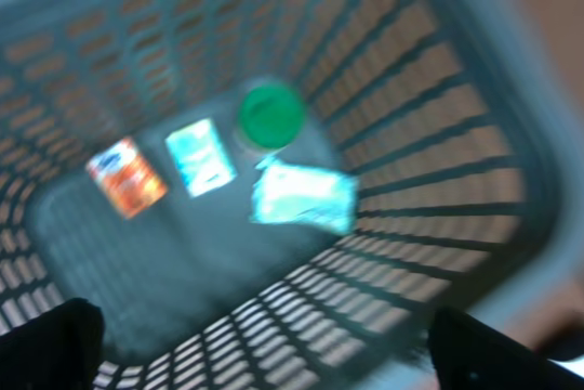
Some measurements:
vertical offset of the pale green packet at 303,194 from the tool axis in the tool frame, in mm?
Down by 112 mm.
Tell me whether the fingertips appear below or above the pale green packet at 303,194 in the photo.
Below.
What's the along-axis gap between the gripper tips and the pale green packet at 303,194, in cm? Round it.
31 cm.
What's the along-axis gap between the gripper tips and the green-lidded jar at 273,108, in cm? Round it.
30 cm.
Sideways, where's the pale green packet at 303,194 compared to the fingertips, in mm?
Right by 47 mm.
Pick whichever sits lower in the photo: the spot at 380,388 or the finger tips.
The spot at 380,388.
